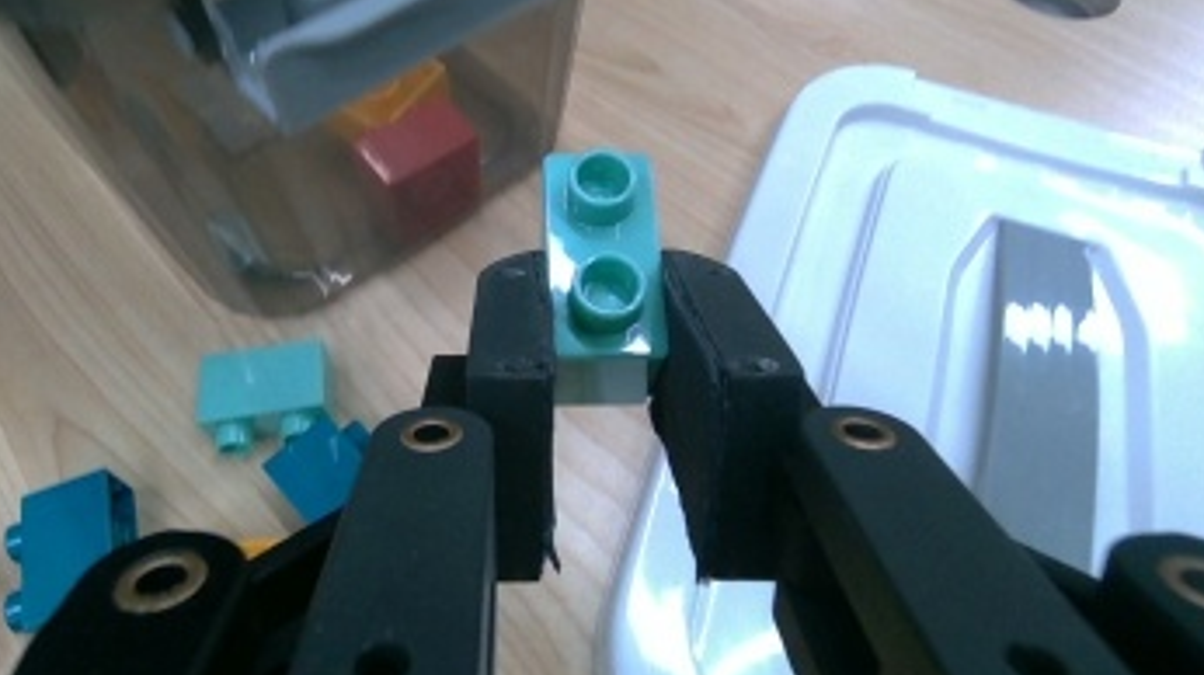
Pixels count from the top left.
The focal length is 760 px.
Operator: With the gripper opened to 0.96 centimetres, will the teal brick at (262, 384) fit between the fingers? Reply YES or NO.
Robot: NO
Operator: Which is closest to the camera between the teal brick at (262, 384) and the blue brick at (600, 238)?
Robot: blue brick
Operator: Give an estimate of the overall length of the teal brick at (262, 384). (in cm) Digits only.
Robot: 3.2
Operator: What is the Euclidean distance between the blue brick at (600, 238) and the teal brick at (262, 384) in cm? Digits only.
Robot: 12.1
